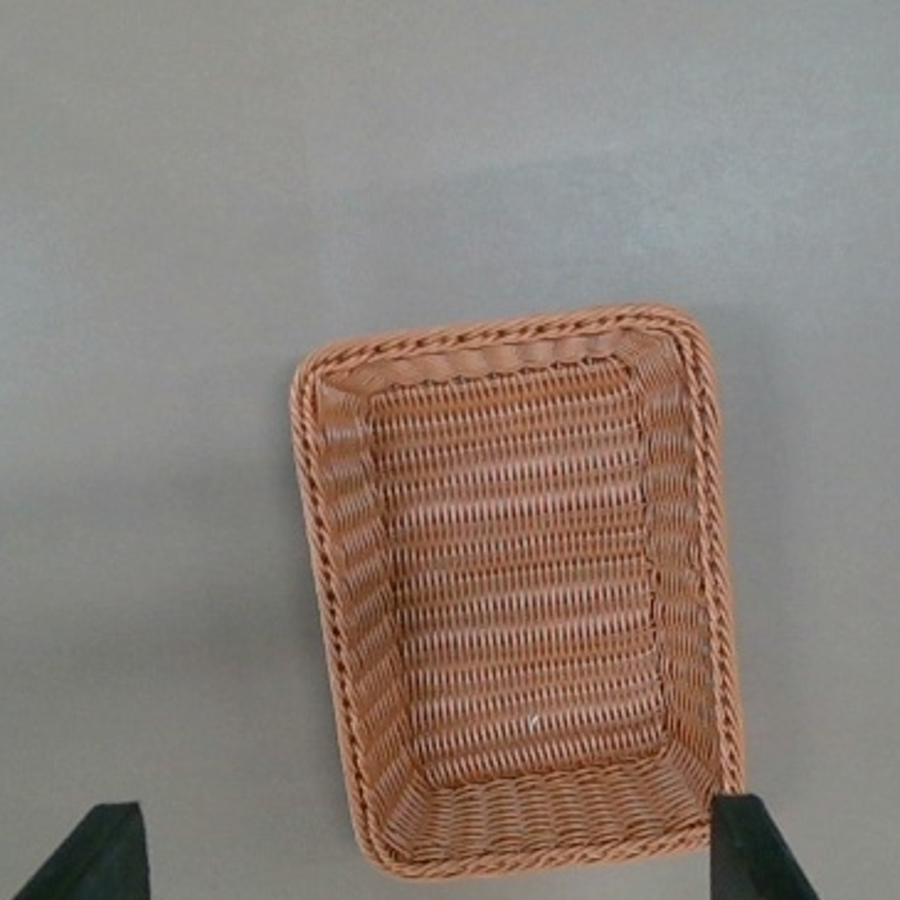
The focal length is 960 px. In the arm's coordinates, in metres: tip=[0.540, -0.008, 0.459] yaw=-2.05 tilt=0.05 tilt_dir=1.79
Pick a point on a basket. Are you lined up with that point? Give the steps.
Basket: at (514, 499)
Going straight down, the gripper lands at: (497, 461)
Gap right in the picture ≈ 0.009 m
Gap up in the picture ≈ -0.024 m
Picture right, in the arm's axes = (cos(yaw), sin(yaw)) = (cos(-2.05), sin(-2.05)) = (-0.461, -0.887)
Picture up, in the arm's axes = (-sin(yaw), cos(yaw)) = (0.887, -0.461)
Move = gap right · picture right + gap up · picture up = 0.009 · (-0.461, -0.887) + (-0.024) · (0.887, -0.461) = (-0.025, 0.003) m
Goal = tip + move = (0.540, -0.008) + (-0.025, 0.003) = (0.515, -0.005) m
Distance to move = √((-0.025)² + 0.003²) = 0.025 m
Lined up (within 0.02 m)? 0.025 ≥ 0.02, so no
